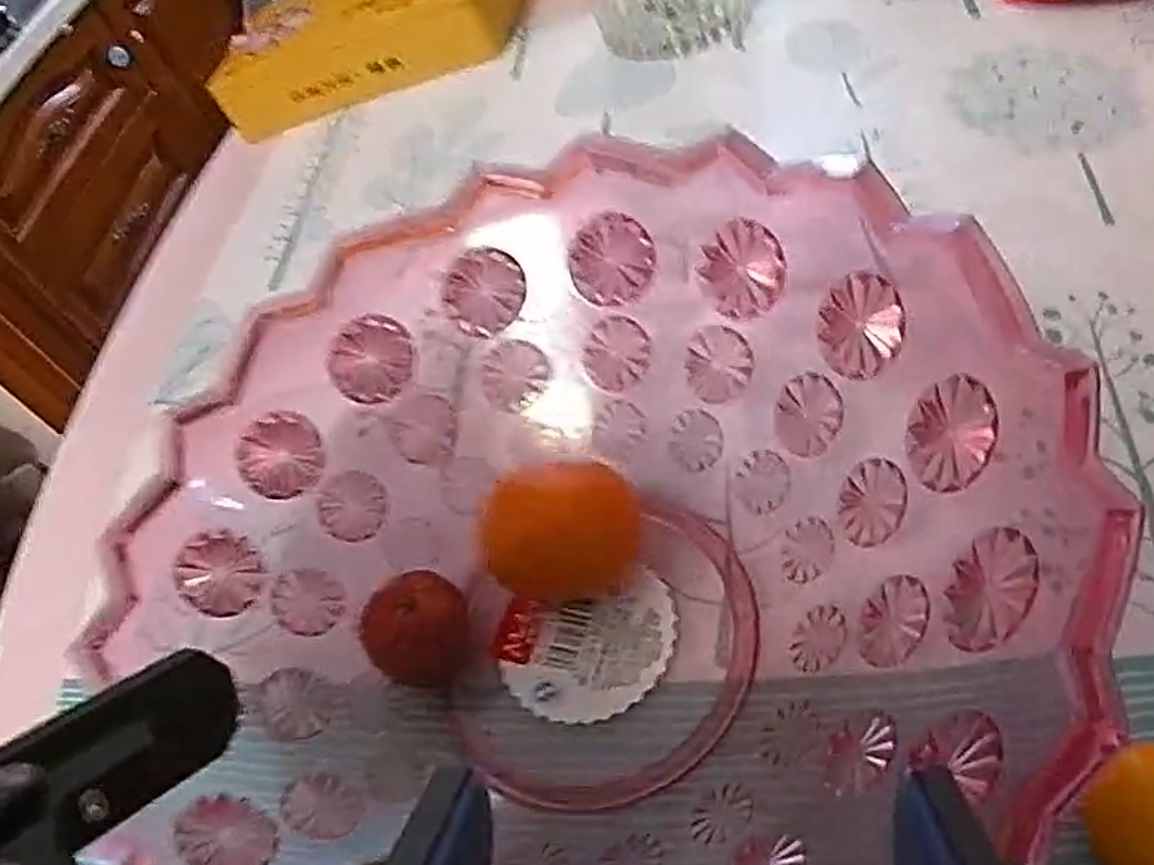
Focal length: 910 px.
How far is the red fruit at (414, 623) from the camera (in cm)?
26.3
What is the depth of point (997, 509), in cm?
20.0
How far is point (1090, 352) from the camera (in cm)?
26.9
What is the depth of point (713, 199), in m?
0.256
